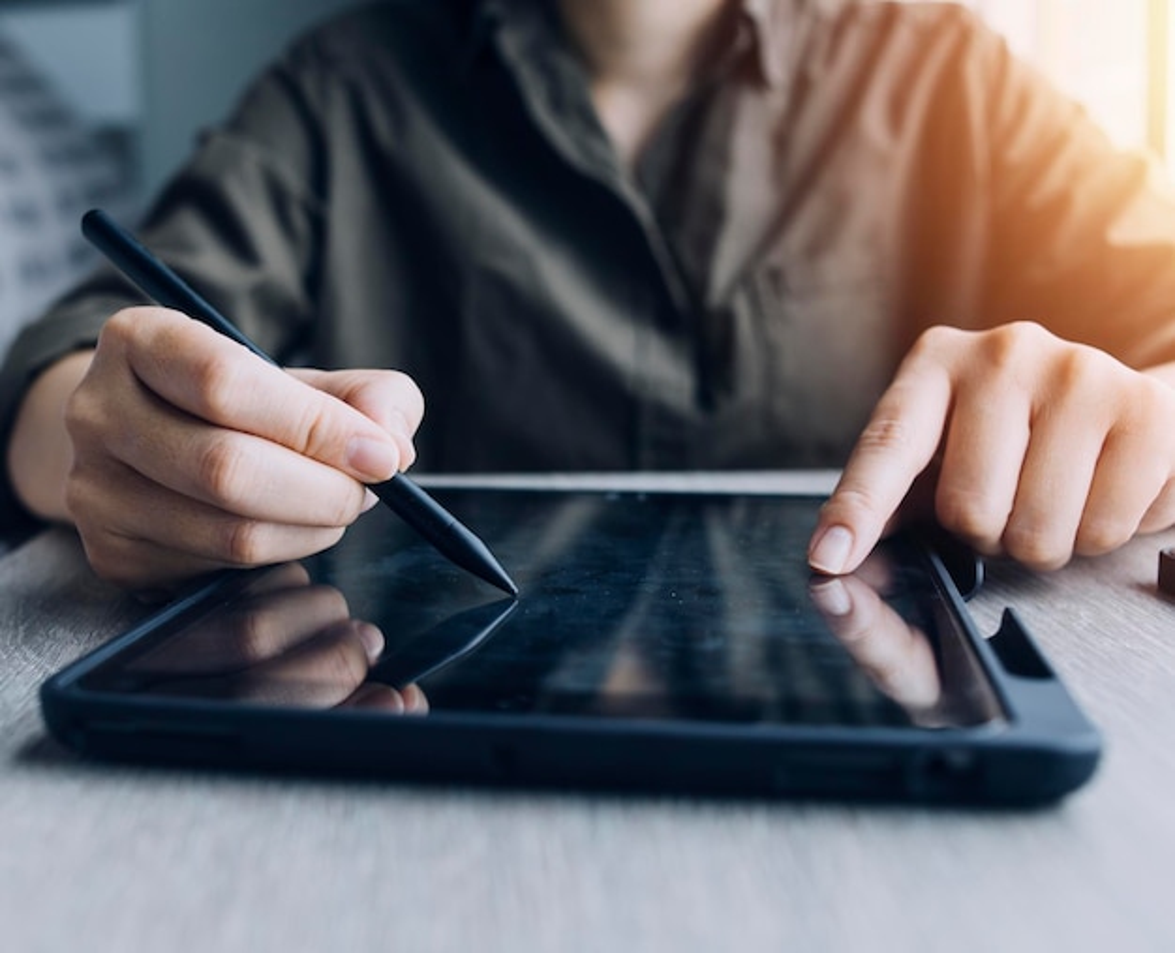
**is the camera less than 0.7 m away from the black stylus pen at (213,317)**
Yes.

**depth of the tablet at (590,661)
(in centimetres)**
Its depth is about 39.6 cm.

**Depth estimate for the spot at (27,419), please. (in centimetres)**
Around 64.5 cm.

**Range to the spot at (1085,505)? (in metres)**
Maybe 0.516 m.

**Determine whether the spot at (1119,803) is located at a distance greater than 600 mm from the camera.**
No.

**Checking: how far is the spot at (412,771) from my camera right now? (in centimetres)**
It's about 36.9 cm away.

